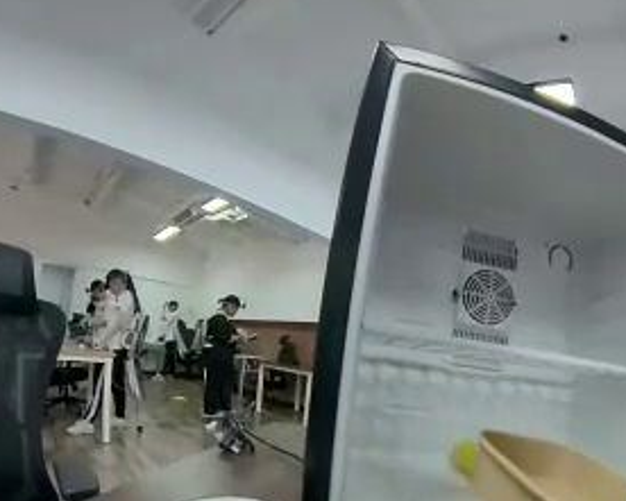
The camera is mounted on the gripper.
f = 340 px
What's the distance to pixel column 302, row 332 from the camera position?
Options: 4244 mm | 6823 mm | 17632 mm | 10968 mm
4244 mm
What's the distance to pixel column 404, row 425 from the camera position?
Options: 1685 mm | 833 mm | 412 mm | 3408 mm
412 mm
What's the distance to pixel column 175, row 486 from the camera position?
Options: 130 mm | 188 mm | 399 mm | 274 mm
399 mm
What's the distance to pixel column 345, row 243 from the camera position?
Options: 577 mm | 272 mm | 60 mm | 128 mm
272 mm
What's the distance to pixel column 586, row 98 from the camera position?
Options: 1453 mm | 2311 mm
2311 mm
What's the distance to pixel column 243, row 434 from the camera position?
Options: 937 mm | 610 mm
610 mm
